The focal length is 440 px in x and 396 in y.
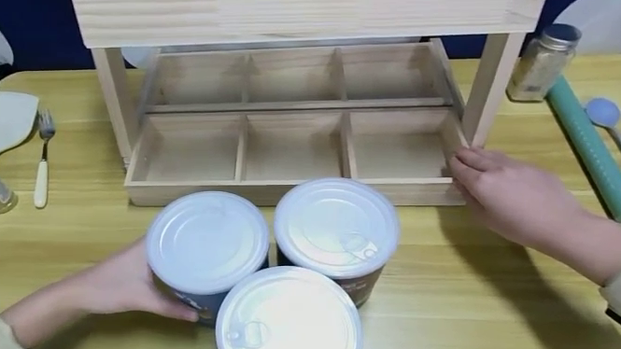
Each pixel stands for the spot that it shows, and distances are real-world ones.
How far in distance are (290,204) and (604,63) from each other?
61.9 cm

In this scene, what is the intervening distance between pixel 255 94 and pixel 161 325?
409 mm

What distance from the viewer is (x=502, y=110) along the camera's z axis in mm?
651

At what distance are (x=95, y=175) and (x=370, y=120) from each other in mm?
374

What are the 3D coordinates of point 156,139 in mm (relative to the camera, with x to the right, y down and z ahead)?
(-211, -54, 583)

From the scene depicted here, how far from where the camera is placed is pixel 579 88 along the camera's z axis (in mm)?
674

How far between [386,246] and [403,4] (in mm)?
225

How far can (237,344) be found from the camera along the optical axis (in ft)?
1.003

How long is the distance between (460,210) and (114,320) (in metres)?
0.404

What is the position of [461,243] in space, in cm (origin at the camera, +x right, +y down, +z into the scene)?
(16.3, 8.5, 51.0)

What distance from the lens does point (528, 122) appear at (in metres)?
0.636

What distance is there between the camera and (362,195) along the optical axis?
1.273 ft

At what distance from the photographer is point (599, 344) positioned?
44.0cm

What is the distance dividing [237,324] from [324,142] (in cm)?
33.5

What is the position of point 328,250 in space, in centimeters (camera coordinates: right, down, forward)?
(1.4, 7.0, 36.2)

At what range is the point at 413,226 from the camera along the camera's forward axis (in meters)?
0.522

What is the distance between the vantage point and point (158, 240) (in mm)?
351

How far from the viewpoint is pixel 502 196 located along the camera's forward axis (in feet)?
1.383
